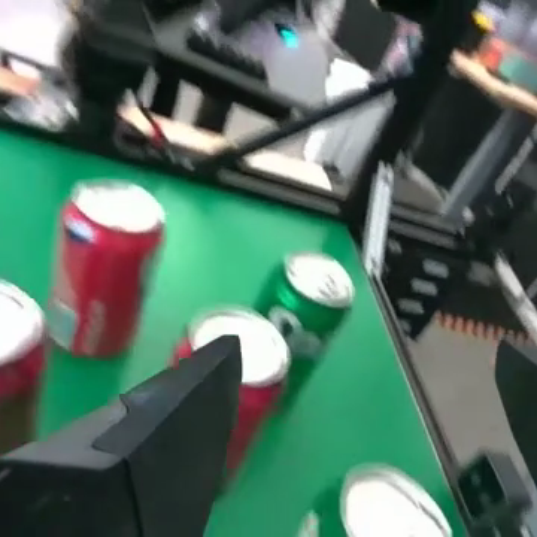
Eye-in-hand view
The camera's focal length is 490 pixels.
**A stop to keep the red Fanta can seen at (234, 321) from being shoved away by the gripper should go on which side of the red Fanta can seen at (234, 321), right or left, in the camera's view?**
Left.

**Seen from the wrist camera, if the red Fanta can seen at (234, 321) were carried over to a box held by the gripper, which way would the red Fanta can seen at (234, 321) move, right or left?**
Right.

